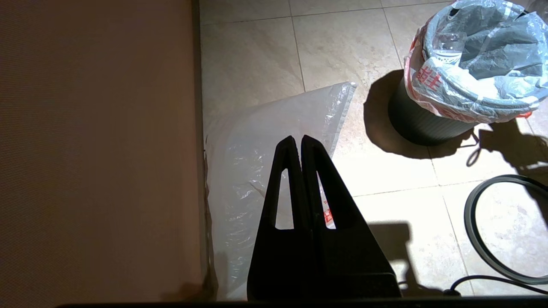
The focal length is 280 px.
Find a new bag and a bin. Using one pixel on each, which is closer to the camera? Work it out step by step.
New bag: at (260, 171), depth ~ 48.0 cm
Bin: at (412, 122), depth ~ 69.2 cm
Comparison: 48.0 < 69.2
Closer: new bag
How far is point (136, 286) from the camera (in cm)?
29.7
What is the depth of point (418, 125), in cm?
68.1
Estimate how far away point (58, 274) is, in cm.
19.8
